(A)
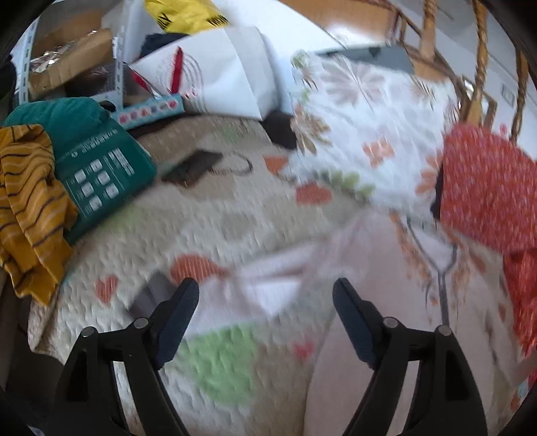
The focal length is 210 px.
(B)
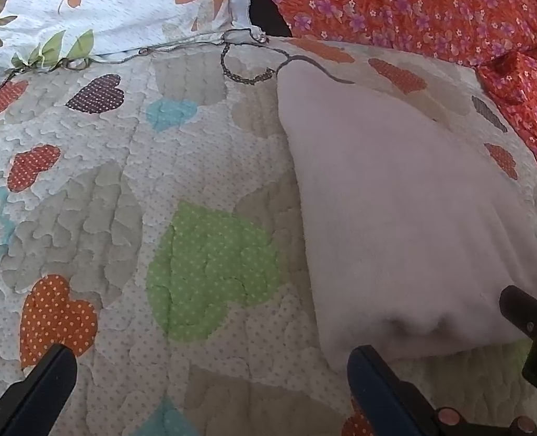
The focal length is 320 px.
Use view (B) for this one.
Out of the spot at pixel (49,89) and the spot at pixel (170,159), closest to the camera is the spot at pixel (170,159).
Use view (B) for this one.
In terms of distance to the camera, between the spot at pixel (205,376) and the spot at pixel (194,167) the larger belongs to the spot at pixel (194,167).
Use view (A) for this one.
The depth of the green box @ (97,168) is 0.280m.
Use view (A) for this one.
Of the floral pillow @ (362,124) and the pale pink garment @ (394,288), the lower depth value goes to the pale pink garment.
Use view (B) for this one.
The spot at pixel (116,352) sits 0.147m from the camera.
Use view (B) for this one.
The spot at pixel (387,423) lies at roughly 0.069m from the camera.
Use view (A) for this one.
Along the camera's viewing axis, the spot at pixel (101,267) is 0.223m out.
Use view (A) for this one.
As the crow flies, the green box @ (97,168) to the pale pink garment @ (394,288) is 0.573m.
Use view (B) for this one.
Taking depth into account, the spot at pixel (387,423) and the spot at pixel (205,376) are 0.104m apart.
